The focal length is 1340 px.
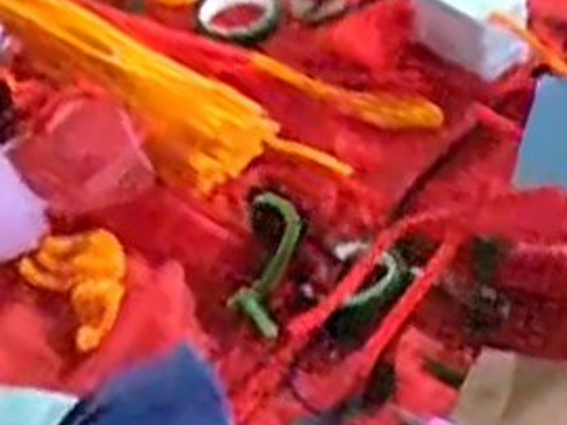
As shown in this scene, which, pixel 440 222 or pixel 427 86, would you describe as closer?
pixel 440 222

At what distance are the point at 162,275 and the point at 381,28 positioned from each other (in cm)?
23.4

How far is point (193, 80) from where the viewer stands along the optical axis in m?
0.79

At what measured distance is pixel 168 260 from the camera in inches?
29.35

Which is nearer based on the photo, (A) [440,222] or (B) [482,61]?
(A) [440,222]

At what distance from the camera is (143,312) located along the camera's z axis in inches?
28.68

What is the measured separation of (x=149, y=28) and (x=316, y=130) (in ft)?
0.46

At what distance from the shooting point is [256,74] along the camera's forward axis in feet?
2.79

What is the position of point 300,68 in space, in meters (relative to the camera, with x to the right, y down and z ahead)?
(0.011, -0.092, 0.857)

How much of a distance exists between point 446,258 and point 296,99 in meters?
0.17

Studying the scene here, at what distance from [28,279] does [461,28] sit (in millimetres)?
300

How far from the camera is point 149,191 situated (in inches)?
30.22

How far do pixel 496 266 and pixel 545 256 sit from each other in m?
0.03

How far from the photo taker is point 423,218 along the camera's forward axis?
745 mm

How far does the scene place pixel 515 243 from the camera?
0.73 meters

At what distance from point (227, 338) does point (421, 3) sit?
266mm

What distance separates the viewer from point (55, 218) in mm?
761

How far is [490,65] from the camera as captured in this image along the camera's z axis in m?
0.81

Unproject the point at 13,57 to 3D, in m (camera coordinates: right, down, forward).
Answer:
(-0.170, -0.098, 0.861)

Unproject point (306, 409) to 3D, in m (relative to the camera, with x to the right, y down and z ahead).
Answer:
(0.012, 0.101, 0.683)
